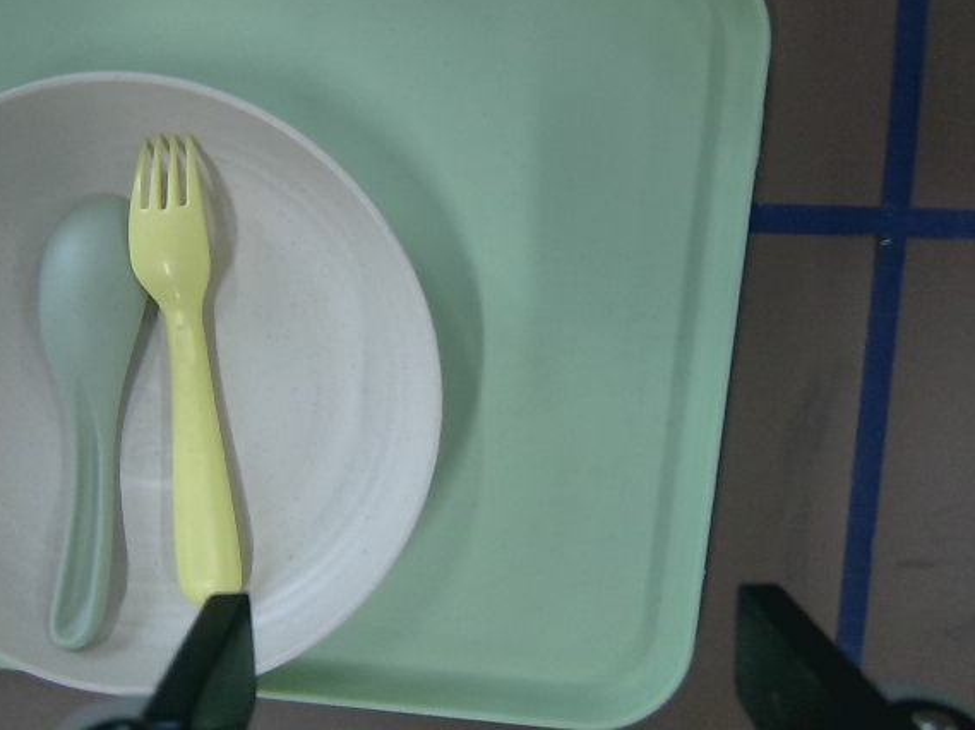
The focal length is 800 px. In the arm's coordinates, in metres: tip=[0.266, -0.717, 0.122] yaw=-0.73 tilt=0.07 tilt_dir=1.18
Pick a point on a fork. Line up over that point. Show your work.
Fork: pixel (170, 240)
Going straight down, the gripper lands at: (475, 473)
Offset right in the picture ≈ -0.097 m
Offset up in the picture ≈ 0.082 m
Picture right, in the arm's axes = (cos(yaw), sin(yaw)) = (cos(-0.73), sin(-0.73)) = (0.745, -0.667)
Picture up, in the arm's axes = (-sin(yaw), cos(yaw)) = (0.667, 0.745)
Move = offset right × picture right + offset up × picture up = -0.097 × (0.745, -0.667) + 0.082 × (0.667, 0.745) = (-0.018, 0.126) m
Goal = tip + move = (0.266, -0.717) + (-0.018, 0.126) = (0.248, -0.591) m
Distance to move = √((-0.018)² + 0.126²) = 0.127 m
Lined up to begin with (within 0.02 m)? 0.127 ≥ 0.02, so no
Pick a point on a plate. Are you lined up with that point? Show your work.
Plate: pixel (326, 348)
Going straight down, the gripper lands at: (475, 473)
Offset right in the picture ≈ -0.051 m
Offset up in the picture ≈ 0.045 m
Picture right, in the arm's axes = (cos(yaw), sin(yaw)) = (cos(-0.73), sin(-0.73)) = (0.745, -0.667)
Picture up, in the arm's axes = (-sin(yaw), cos(yaw)) = (0.667, 0.745)
Move = offset right × picture right + offset up × picture up = -0.051 × (0.745, -0.667) + 0.045 × (0.667, 0.745) = (-0.008, 0.068) m
Goal = tip + move = (0.266, -0.717) + (-0.008, 0.068) = (0.258, -0.649) m
Distance to move = √((-0.008)² + 0.068²) = 0.068 m
Lined up (within 0.02 m)? 0.068 ≥ 0.02, so no
